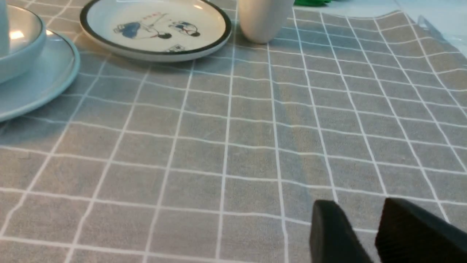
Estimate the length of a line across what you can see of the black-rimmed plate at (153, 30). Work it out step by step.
Real span: about 17.6 cm
Opposite edges: (84, 31), (231, 31)
Span in pixels = 231 - 84 = 147 px
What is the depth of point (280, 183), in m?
0.288
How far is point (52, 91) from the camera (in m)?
0.306
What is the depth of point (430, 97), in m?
0.430
